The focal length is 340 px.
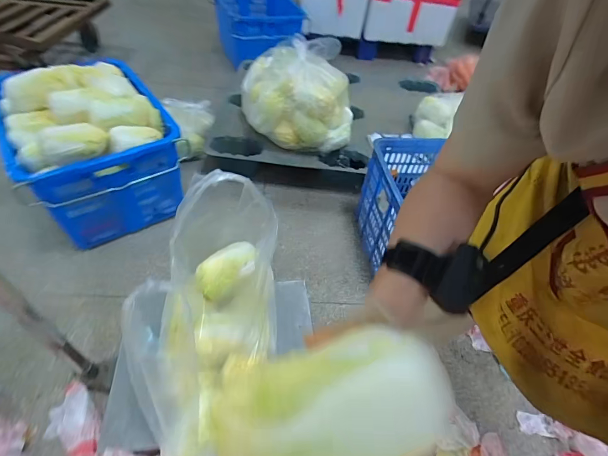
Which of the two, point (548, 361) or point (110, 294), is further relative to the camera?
point (110, 294)

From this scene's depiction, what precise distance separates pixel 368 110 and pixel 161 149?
1161 millimetres

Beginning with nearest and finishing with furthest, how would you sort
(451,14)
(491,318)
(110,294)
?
(491,318)
(110,294)
(451,14)

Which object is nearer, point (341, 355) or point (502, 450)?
point (341, 355)

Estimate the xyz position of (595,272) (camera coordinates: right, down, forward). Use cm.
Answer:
(36.8, 5.6, 43.2)

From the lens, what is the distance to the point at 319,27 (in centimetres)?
231.6

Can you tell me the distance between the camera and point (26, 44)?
4.982 feet

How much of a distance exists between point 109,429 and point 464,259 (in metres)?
0.772

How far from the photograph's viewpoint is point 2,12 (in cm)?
200.2

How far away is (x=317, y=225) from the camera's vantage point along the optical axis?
136.2 cm

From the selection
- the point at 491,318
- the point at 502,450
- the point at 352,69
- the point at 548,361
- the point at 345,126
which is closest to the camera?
the point at 548,361

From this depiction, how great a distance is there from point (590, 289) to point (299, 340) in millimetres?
622

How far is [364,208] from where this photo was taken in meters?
1.293

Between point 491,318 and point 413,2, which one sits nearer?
point 491,318

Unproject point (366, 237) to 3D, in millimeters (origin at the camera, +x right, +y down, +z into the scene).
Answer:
(236, 36, 1273)

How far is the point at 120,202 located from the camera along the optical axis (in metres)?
1.095

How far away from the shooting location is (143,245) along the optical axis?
1.202 meters

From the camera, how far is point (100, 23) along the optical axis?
2.206 meters

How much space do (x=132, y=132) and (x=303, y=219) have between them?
683 millimetres

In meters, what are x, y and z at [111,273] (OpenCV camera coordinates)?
(-0.648, 0.154, 1.114)

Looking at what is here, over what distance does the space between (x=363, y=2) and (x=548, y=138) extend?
2508mm

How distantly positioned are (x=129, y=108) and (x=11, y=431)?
0.897 metres

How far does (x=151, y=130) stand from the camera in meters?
1.059
